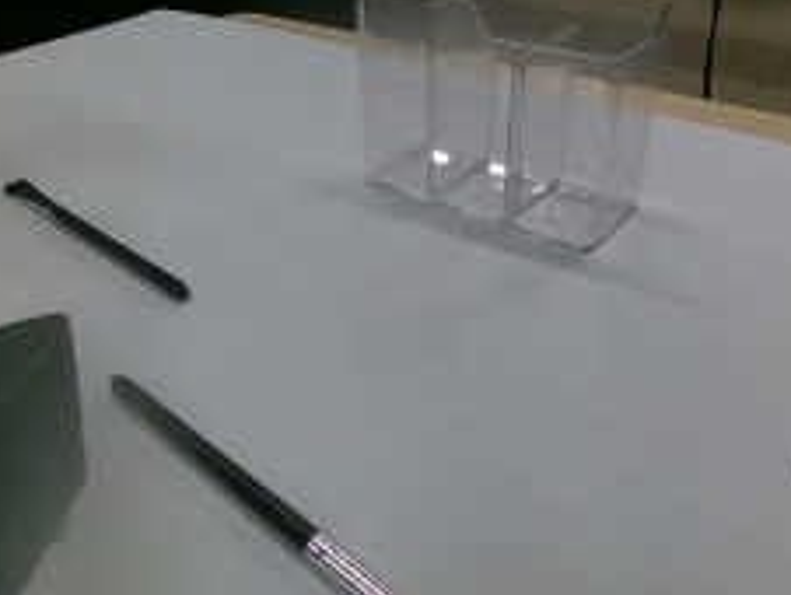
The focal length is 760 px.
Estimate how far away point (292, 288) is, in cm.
31.3
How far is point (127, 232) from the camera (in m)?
0.356
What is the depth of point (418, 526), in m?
0.212
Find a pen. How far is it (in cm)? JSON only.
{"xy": [19, 190], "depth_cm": 38.2}
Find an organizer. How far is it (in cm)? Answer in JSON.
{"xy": [509, 54], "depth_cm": 30.8}
